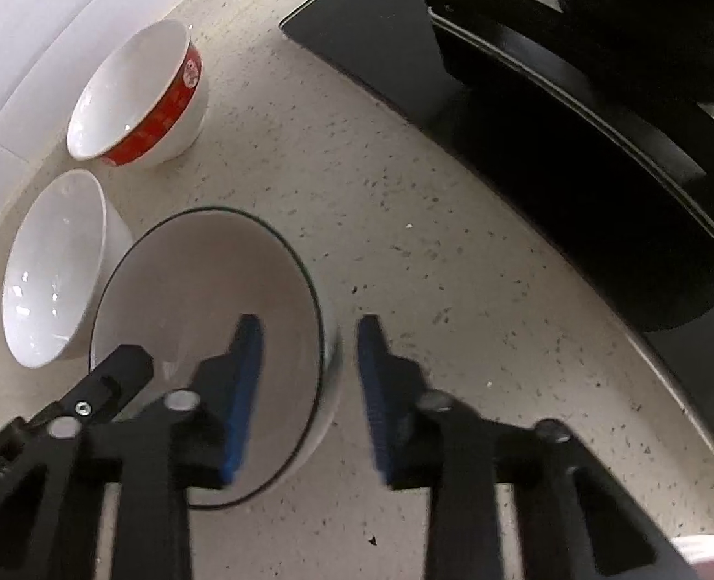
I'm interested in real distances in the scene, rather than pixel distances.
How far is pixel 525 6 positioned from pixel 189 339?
0.195 metres

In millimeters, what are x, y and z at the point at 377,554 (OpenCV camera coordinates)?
(12, 112, 141)

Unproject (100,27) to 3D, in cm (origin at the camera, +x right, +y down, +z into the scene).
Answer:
(-17.0, -17.3, 18.2)

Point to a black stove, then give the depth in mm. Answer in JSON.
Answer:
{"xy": [597, 185], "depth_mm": 137}

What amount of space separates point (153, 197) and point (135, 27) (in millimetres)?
128

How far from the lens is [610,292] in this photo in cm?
13.0

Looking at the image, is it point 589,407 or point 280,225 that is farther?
point 280,225

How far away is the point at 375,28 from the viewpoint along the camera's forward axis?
0.192 m

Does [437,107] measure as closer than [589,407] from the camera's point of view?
No

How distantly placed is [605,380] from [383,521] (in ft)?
0.337

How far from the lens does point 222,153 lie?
22.6 centimetres

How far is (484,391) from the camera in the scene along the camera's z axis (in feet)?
0.481

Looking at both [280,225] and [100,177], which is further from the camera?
[100,177]

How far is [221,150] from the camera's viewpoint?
226mm

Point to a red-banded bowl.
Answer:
(149, 107)

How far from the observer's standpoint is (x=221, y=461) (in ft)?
0.225

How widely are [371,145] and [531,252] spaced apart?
0.307ft

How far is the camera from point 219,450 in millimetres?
71

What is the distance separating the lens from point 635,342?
127mm
